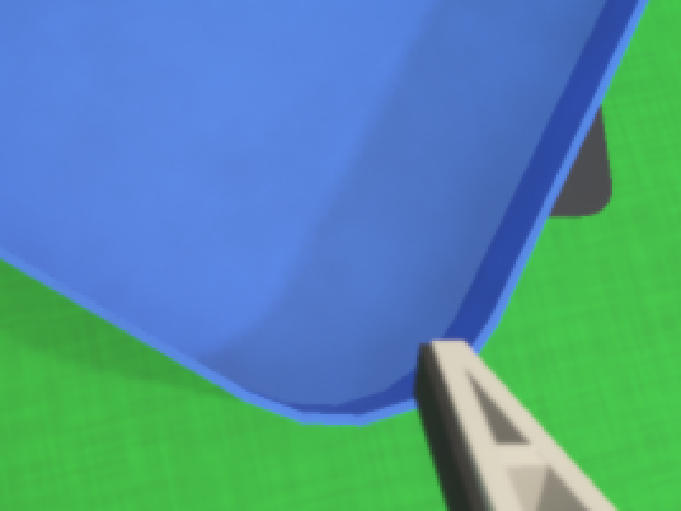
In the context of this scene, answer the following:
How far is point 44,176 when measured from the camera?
0.293 m

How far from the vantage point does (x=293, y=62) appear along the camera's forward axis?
0.317m

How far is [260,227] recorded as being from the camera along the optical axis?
12.22 inches

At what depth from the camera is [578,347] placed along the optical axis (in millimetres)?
340

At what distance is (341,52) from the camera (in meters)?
0.321

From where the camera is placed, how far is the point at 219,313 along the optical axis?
12.02 inches

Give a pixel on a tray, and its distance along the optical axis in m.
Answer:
[308,54], 0.318 m

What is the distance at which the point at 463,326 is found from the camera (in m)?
0.312

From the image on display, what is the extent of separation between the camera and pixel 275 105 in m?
0.314
